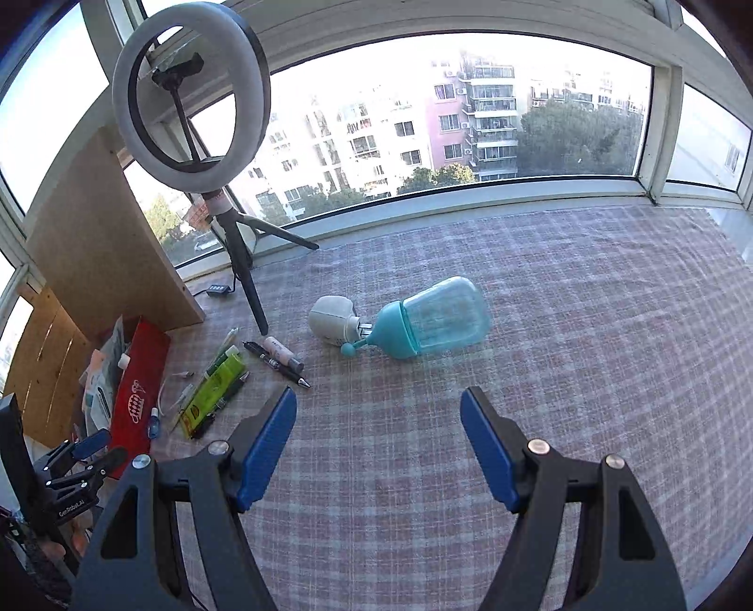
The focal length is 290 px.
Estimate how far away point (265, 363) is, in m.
0.38
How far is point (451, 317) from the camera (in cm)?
28.7
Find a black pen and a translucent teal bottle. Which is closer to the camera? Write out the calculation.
Black pen: at (252, 347), depth ~ 39.3 cm
Translucent teal bottle: at (448, 317), depth ~ 28.8 cm
Comparison: 28.8 < 39.3
Closer to the camera: translucent teal bottle
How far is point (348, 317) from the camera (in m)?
0.34
